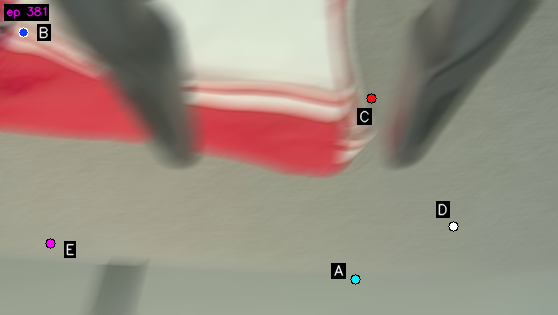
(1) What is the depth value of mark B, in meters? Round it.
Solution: 0.22 m
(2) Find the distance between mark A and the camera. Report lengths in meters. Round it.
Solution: 0.79 m
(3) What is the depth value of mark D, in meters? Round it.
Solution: 0.39 m
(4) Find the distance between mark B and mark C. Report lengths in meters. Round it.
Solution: 0.17 m
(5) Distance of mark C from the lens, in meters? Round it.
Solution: 0.27 m
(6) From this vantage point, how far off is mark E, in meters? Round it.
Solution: 0.48 m
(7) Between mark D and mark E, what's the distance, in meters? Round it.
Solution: 0.39 m
